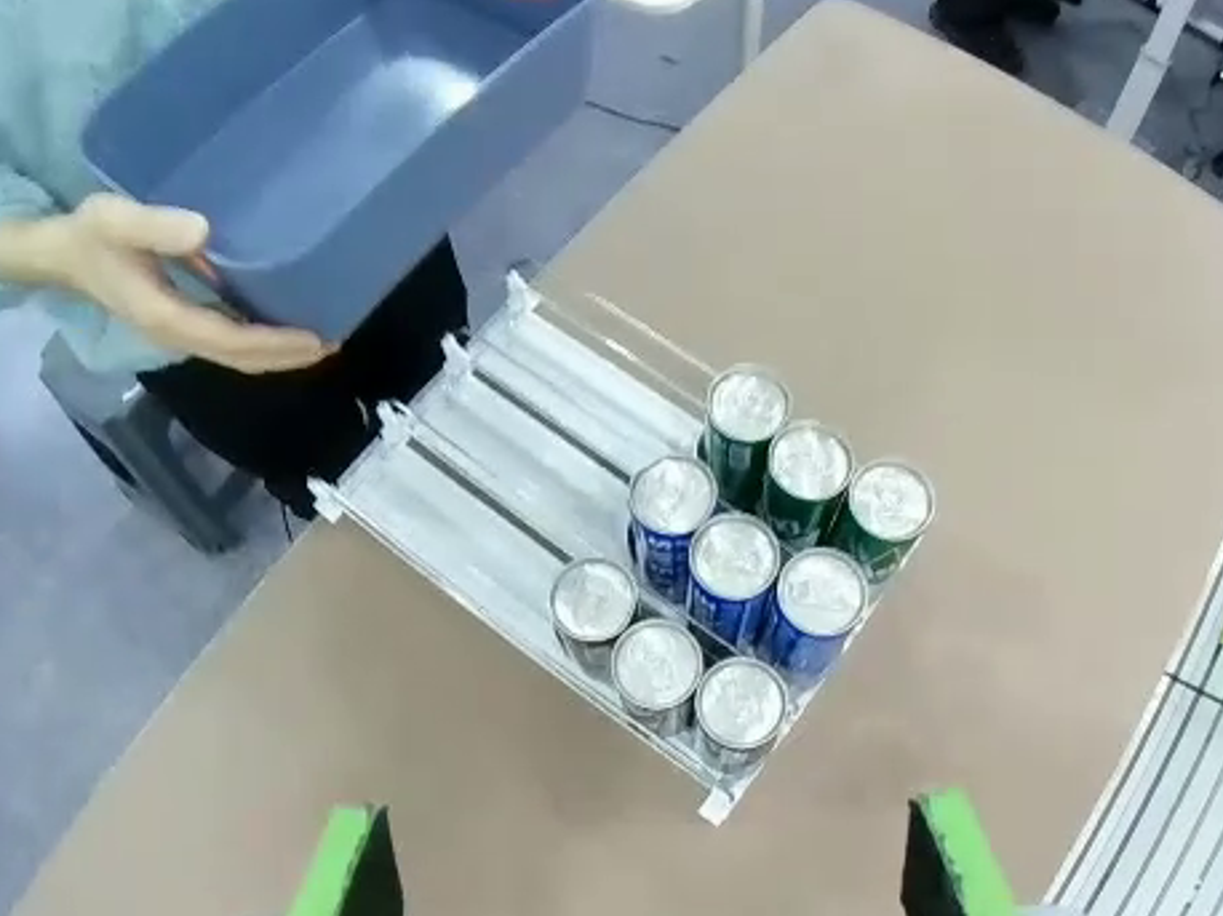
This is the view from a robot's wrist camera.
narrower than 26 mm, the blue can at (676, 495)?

no

